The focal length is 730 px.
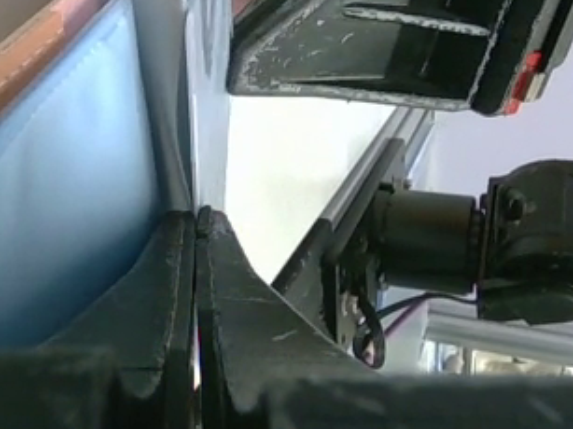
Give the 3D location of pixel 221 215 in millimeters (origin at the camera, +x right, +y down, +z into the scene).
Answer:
(-13, 0, 140)

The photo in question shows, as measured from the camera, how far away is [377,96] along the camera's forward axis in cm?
20.7

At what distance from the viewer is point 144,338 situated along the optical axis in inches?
3.27

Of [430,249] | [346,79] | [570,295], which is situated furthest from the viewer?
[430,249]

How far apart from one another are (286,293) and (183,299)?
24.6cm

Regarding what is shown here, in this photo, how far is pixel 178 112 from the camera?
128mm

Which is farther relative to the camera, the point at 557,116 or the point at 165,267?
the point at 557,116

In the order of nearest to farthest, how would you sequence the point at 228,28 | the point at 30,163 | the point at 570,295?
the point at 30,163
the point at 228,28
the point at 570,295

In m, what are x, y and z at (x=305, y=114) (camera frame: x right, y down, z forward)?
(0.008, -0.048, 0.347)

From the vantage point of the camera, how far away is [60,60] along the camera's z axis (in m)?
0.100

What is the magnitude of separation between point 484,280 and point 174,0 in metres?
0.354

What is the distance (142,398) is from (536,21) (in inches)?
7.58

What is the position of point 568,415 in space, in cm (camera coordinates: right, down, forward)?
(1.2, 0.9, 3.5)

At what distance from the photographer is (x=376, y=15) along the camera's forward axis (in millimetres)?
191

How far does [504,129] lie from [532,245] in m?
0.366

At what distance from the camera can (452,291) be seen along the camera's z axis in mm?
464

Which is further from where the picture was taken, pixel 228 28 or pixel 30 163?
pixel 228 28

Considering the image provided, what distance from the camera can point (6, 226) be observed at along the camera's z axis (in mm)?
89

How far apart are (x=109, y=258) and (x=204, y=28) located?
0.052 meters

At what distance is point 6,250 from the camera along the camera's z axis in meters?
0.090

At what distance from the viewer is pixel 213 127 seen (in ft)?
0.498

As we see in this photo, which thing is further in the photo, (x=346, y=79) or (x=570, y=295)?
(x=570, y=295)

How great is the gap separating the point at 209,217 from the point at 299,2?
0.069 meters
